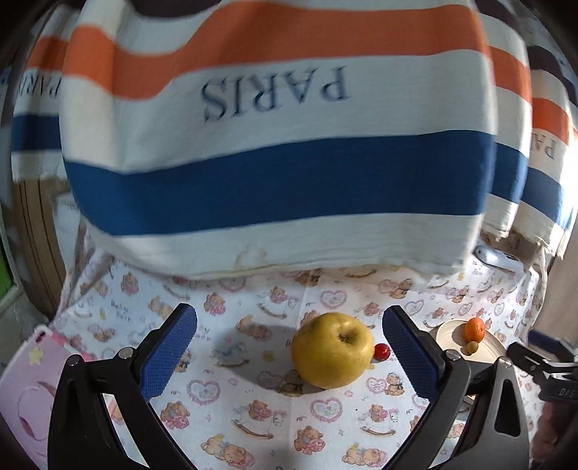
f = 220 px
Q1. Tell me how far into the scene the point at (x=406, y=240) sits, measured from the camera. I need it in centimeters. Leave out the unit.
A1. 16.0

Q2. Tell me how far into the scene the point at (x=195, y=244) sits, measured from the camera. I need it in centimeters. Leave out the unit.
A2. 18.2

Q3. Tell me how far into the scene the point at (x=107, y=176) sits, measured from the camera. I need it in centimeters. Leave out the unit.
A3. 14.7

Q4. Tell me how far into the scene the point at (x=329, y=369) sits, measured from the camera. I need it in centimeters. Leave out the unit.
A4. 18.3

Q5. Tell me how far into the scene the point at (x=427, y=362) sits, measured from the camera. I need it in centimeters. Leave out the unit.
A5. 6.2

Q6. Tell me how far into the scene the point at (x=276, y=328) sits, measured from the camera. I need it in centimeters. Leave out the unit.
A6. 28.0

